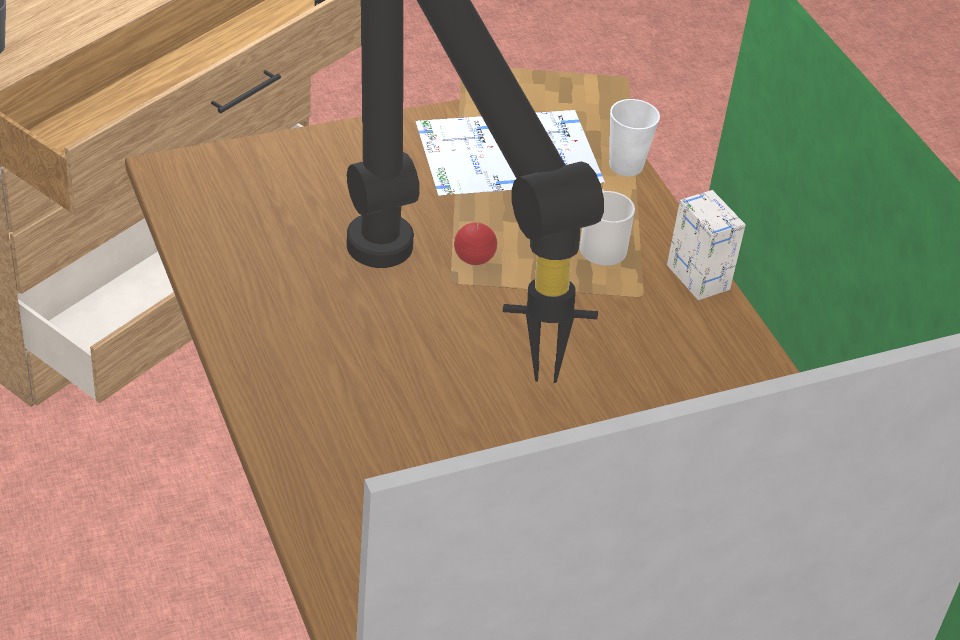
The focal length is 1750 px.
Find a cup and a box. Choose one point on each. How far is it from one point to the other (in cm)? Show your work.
Cup: at (631, 135), depth ~ 299.6 cm
Box: at (705, 244), depth ~ 278.2 cm
Gap in the image plane ~ 22.0 cm
Depth gap = 299.6 - 278.2 = 21.4 cm
Distance = sqrt(gap in the image plane**2 + depth gap**2) = sqrt(22.0**2 + 21.4**2) = 30.7 cm
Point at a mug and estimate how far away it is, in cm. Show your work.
Pixel: (609, 232)
Edges: (600, 264), (613, 192)
Apparent size = sqrt((613 - 600)**2 + (264 - 192)**2) = 73 px
Real size ~ 12.3 cm
Distance from the camera = focal length * real size / apparent size = 1750 * 12.3 / 73 = 294.9 cm
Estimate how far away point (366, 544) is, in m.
1.890
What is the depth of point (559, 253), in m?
2.252
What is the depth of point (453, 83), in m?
4.806
